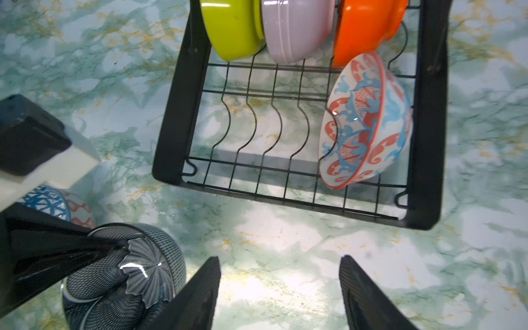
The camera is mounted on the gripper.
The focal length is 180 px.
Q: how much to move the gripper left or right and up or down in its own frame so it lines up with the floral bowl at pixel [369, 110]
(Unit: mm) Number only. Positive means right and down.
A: 107, -42
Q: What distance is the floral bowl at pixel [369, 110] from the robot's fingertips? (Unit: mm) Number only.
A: 192
